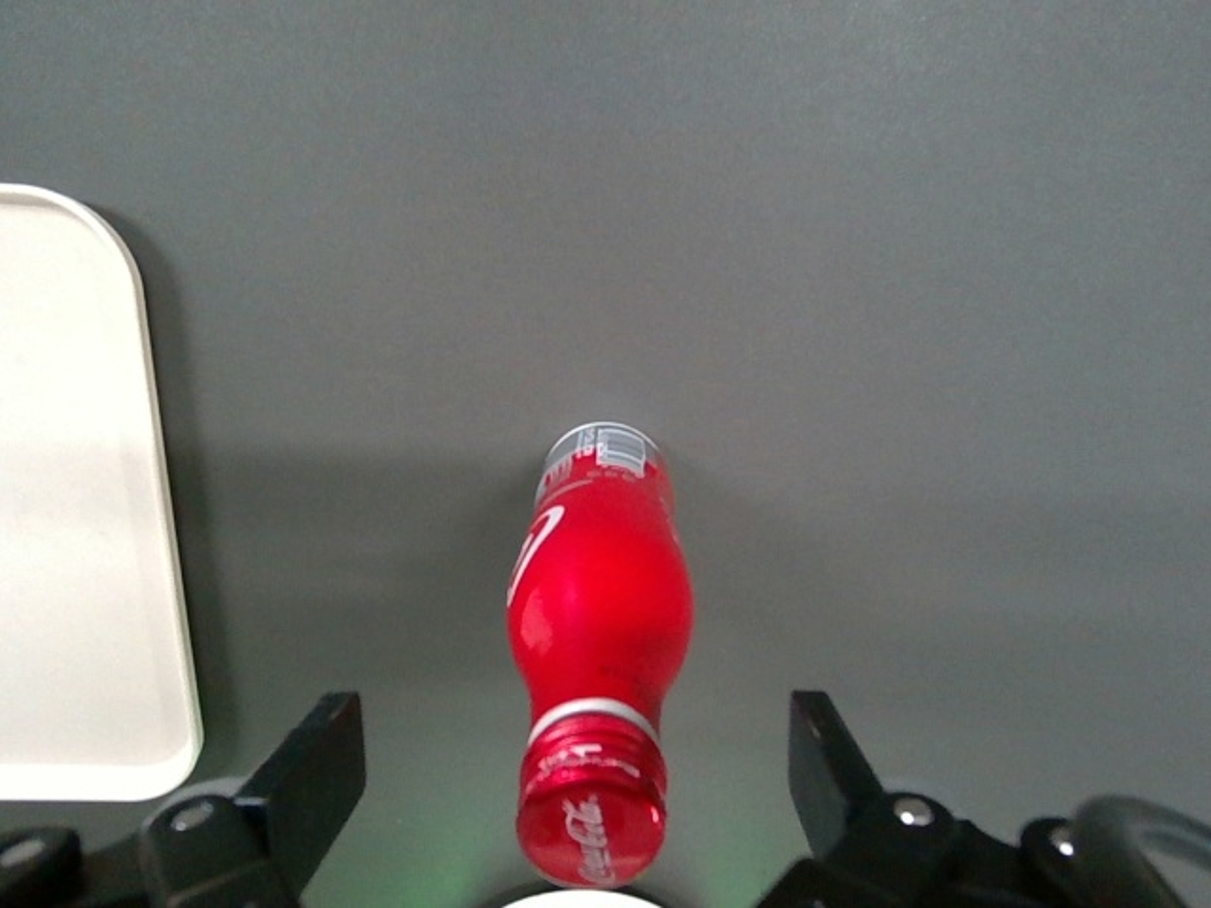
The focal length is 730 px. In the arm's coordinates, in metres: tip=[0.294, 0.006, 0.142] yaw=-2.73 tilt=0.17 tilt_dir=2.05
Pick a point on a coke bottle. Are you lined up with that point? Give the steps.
Coke bottle: at (595, 644)
Going straight down, the gripper lands at: (568, 705)
Gap right in the image ≈ 0.006 m
Gap up in the image ≈ 0.009 m
Image right, in the arm's axes = (cos(yaw), sin(yaw)) = (cos(-2.73), sin(-2.73)) = (-0.916, -0.400)
Image up, in the arm's axes = (-sin(yaw), cos(yaw)) = (0.400, -0.916)
Move = gap right × image right + gap up × image up = 0.006 × (-0.916, -0.400) + 0.009 × (0.400, -0.916) = (-0.002, -0.011) m
Goal = tip + move = (0.294, 0.006) + (-0.002, -0.011) = (0.292, -0.005) m
Length of the move = √((-0.002)² + (-0.011)²) = 0.011 m
Lined up (within 0.02 m)? 0.011 < 0.02, so yes
